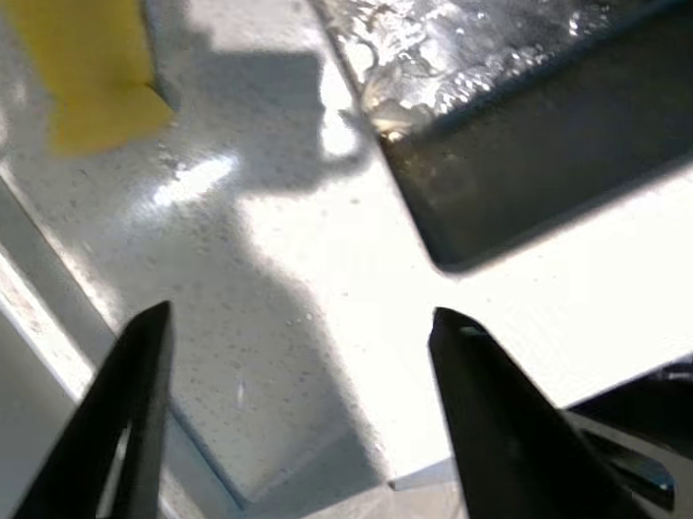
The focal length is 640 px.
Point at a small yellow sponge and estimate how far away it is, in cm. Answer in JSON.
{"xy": [76, 23], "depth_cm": 24.0}
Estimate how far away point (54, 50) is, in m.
0.25
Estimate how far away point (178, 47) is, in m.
0.26
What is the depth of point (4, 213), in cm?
27.5
